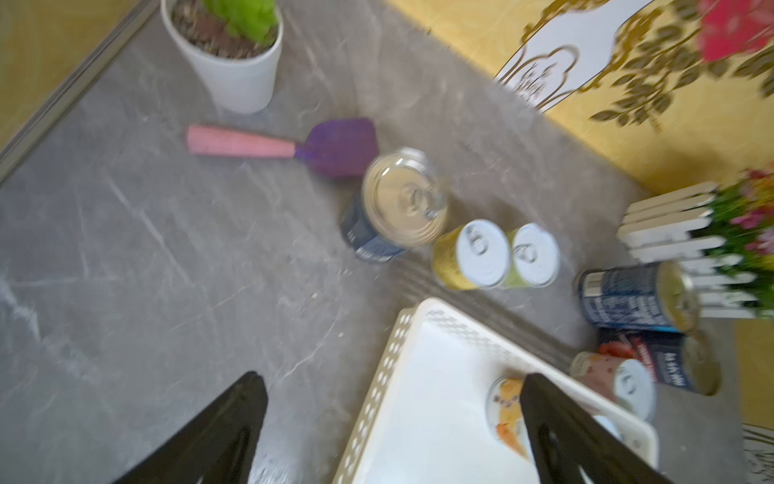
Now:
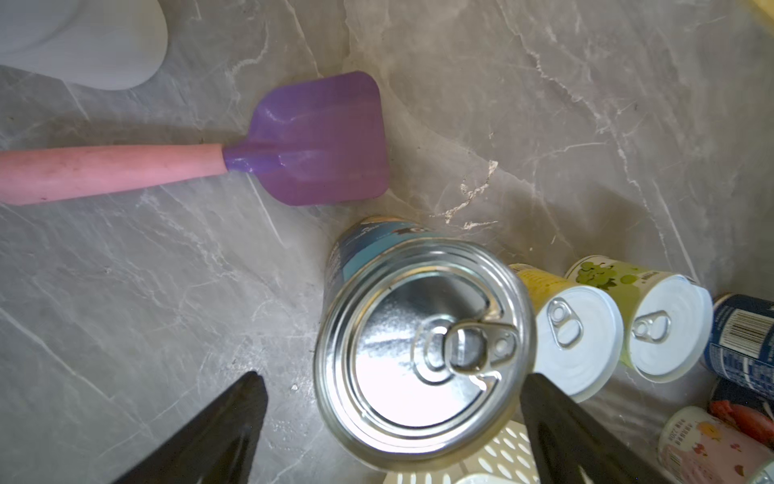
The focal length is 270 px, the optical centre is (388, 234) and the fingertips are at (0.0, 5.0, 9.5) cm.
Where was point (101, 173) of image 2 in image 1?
[238, 142]
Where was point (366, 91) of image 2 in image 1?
[369, 127]
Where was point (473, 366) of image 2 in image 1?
[427, 211]
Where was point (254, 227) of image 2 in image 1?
[301, 191]
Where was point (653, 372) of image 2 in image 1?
[533, 281]
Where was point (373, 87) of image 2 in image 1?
[372, 125]
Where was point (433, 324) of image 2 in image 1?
[408, 191]
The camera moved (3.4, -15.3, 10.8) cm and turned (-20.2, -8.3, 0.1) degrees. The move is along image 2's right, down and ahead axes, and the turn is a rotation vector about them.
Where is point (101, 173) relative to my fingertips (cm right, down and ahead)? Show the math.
Same point in image 1: (238, 142)
Lens distortion: small
Without the rotation = (238, 142) rotated by (20.2, 8.3, -0.1) degrees = (261, 29)
Shift in x = 261 − 101 = 160 px
Pixels from centre = 261 − 388 = -127 px
Depth = (focal length × move right − pixels from centre × move ahead) ÷ shift = (270 × 3.4 − (-127) × 10.8) ÷ 160 = (918 − (-1371.6)) ÷ 160 = 2289.6 ÷ 160 = 14.3 cm
Right of the camera ≈ -15.3 cm
Down from the camera ≈ -3.0 cm
From the fingertips = (right, down, depth) − fingertips = (-15.3, -3.0, 14.3) − (0.0, 5.0, 9.5) = (-15.3, -8.0, 4.8) cm
Between the fingers? no
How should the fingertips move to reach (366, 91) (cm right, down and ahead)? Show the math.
Same point in image 1: (369, 127)
Lens distortion: small, but non-square pixels can throw off triangulation
Estimated depth ≈ 16.8 cm
Right of the camera ≈ -1.4 cm
Down from the camera ≈ -8.3 cm
From the fingertips = (right, down, depth) − fingertips = (-1.4, -8.3, 16.8) − (0.0, 5.0, 9.5) = (-1.4, -13.3, 7.3) cm
Between the fingers? no
